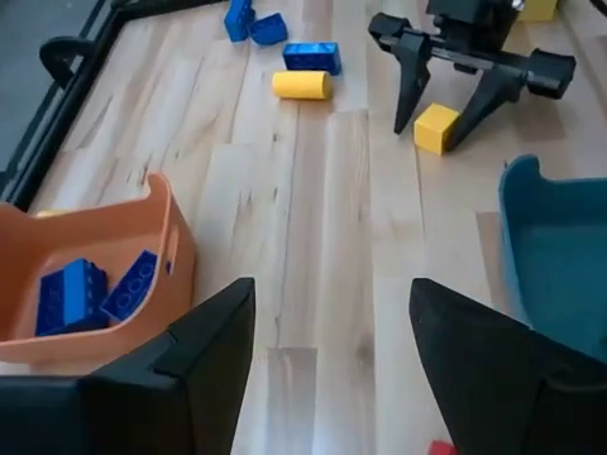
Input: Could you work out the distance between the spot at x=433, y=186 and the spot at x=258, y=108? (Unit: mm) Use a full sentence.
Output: The straight-line distance between the spot at x=433, y=186 and the spot at x=258, y=108 is 233mm.
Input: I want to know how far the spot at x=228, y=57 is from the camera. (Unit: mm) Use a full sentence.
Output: From the viewpoint of this photo, the spot at x=228, y=57 is 566mm away.
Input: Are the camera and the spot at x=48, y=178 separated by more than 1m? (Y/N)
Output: N
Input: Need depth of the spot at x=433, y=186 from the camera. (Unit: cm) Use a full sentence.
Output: The range from the camera to the spot at x=433, y=186 is 37.7cm.
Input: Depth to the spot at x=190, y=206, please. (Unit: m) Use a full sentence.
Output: From the viewpoint of this photo, the spot at x=190, y=206 is 0.428m away.
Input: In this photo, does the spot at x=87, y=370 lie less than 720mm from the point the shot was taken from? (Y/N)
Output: Y
